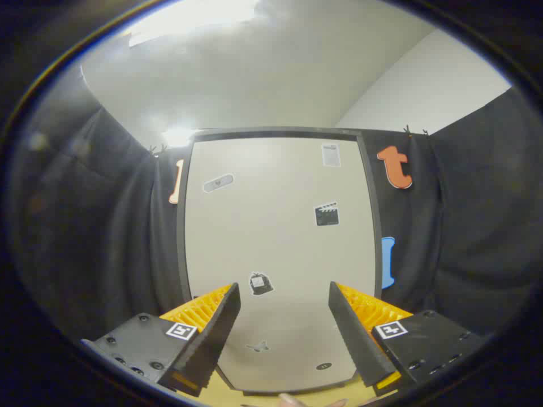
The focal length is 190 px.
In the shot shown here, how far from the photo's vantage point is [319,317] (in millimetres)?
244

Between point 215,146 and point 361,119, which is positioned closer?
point 215,146

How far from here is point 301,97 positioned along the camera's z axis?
140.6 cm

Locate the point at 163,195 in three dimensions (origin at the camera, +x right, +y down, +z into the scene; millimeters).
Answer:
(-595, -54, 900)

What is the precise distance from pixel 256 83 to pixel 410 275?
1.860 m

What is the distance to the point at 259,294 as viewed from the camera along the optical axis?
259 millimetres

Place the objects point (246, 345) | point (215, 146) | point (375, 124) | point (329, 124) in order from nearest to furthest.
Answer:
point (246, 345) < point (215, 146) < point (375, 124) < point (329, 124)

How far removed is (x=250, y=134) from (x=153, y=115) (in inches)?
80.91

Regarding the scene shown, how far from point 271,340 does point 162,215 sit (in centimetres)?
88.6

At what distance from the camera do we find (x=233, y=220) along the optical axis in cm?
29.0

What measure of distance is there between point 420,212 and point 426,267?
1.051 ft

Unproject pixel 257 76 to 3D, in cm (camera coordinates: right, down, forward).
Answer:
(-15.3, -119.0, 115.9)

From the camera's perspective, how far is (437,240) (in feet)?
1.991

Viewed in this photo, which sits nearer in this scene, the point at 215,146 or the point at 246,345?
the point at 246,345

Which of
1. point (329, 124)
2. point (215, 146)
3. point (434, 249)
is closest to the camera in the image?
point (215, 146)

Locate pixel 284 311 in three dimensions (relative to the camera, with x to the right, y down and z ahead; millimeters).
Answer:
(17, 199, 250)

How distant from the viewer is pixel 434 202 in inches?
24.69

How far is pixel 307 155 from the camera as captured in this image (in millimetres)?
320

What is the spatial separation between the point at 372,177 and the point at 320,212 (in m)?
0.132

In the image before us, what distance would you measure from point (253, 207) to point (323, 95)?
62.96 inches

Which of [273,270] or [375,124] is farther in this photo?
[375,124]

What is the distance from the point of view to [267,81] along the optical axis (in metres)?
1.221

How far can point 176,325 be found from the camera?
64 millimetres
